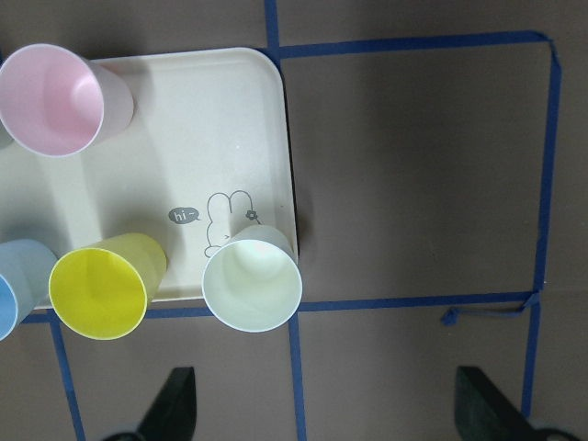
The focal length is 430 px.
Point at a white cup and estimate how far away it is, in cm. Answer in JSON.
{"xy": [252, 280], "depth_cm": 40.7}
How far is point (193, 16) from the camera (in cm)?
35.6
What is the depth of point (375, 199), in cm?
39.4
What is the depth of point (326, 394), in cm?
44.8
